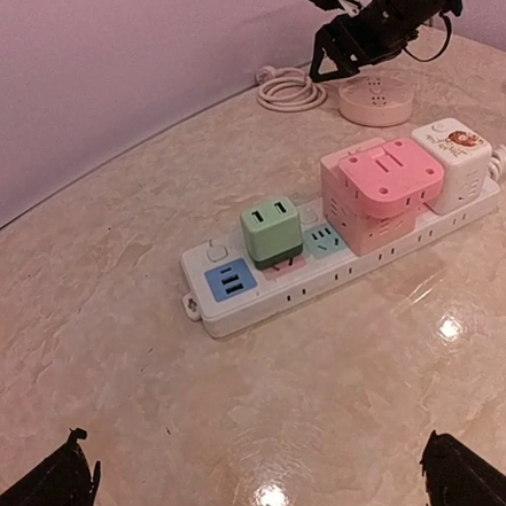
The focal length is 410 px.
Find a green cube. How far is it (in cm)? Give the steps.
Position in the image: (271, 224)
Opposite edges: (261, 203), (284, 259)
Size in the image = √((284 - 261)² + (259 - 203)²) = 61 px
Physical size ≈ 4.7 cm
Distance from the camera = focal length × physical size / size in the image = 410 × 4.7 / 61 = 31.6 cm
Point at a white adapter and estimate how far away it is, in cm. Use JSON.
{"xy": [462, 152], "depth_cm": 28.2}
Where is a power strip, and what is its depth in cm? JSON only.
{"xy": [233, 295], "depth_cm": 30.8}
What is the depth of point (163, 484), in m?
0.245
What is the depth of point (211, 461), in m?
0.252
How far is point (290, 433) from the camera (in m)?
0.258
